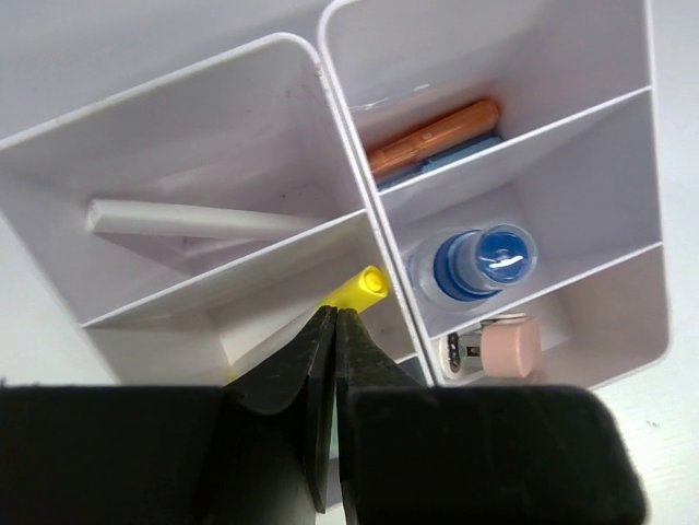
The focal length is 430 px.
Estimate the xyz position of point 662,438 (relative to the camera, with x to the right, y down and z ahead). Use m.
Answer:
(0.174, 0.095, 0.237)

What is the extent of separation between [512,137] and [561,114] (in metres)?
0.044

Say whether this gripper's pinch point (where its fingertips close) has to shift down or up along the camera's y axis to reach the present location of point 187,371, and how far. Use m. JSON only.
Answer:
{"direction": "down", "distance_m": 0.028}

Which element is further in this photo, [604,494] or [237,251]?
[237,251]

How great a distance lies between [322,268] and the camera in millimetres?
237

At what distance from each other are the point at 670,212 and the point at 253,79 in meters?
0.246

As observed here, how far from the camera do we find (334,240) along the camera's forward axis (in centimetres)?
16.1

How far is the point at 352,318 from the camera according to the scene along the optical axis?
0.424ft

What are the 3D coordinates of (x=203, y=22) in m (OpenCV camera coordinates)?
(-0.087, -0.144, 0.249)

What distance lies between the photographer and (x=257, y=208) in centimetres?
23.7

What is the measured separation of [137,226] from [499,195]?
183 millimetres

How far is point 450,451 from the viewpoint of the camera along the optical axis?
3.2 centimetres

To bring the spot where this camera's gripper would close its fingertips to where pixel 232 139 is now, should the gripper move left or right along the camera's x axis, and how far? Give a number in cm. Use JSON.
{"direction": "left", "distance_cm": 3.7}

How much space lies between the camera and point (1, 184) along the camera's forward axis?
11.4cm

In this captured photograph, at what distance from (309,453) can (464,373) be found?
0.115m

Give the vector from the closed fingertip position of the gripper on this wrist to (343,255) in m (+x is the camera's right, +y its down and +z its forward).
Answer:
(0.001, -0.024, 0.087)

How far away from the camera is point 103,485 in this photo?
30mm

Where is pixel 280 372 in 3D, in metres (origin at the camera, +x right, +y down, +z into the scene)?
(-0.015, 0.021, 0.088)

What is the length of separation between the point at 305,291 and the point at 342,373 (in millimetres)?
150

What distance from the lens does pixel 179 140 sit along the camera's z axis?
138 millimetres

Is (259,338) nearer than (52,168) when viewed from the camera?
No

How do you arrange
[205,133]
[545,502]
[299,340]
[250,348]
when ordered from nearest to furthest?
[545,502] → [299,340] → [205,133] → [250,348]

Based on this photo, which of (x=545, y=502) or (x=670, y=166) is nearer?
(x=545, y=502)

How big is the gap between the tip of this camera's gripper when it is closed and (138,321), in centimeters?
7.2

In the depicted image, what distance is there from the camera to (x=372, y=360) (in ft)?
0.313

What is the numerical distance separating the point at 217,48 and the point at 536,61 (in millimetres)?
176

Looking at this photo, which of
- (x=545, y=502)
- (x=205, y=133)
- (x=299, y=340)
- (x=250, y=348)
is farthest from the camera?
(x=250, y=348)
